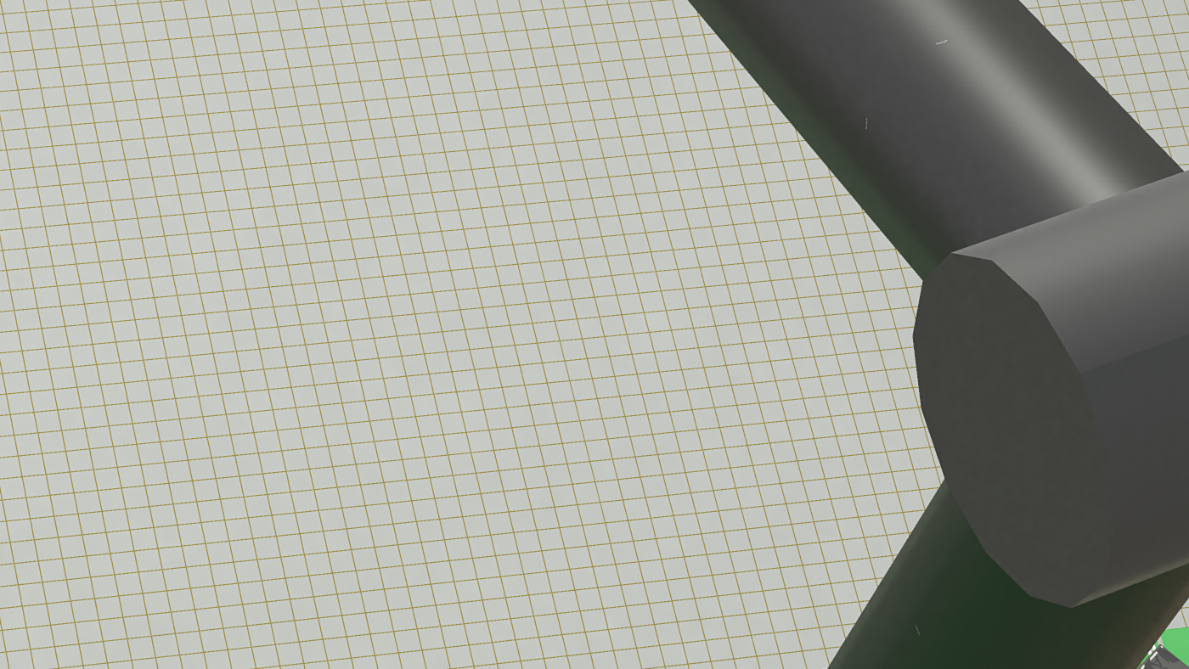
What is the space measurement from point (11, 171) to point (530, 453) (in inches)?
11.63

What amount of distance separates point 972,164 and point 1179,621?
71.04 inches

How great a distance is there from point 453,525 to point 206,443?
0.13 metres

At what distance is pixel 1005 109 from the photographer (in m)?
0.92

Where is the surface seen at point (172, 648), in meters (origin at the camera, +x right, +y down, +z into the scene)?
(-0.200, 0.149, 2.588)

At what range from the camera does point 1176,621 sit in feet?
8.86

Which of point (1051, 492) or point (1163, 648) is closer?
point (1051, 492)

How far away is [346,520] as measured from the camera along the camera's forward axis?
2.64 m

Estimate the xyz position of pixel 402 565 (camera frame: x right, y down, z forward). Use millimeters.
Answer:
(-93, 112, 2635)

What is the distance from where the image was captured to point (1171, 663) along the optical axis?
62.40 inches

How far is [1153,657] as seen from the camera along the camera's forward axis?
1.58 metres

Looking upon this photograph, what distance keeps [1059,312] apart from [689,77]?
1969mm

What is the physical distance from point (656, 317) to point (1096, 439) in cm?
188.7

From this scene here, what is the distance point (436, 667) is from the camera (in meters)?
2.61

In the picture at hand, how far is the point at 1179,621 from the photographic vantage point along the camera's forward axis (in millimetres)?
2700

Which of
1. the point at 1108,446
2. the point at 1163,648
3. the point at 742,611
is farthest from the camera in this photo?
the point at 742,611

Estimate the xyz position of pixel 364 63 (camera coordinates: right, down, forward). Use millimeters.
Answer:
(-117, -139, 2785)

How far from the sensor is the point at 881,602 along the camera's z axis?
0.97 meters

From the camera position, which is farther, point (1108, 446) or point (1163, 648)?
point (1163, 648)

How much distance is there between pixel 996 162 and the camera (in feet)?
3.00

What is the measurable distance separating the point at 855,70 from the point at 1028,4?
193.8 centimetres

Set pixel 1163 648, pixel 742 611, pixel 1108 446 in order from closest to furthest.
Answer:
pixel 1108 446, pixel 1163 648, pixel 742 611
